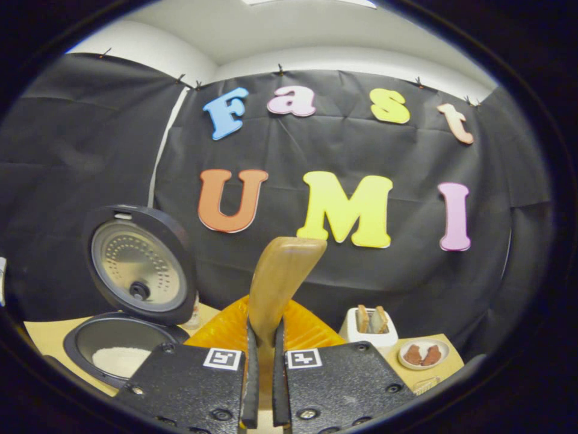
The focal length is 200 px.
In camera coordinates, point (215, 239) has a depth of 71cm.
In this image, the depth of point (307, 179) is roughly 74cm.
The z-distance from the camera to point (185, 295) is 25cm.
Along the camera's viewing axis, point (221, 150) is 77cm out.
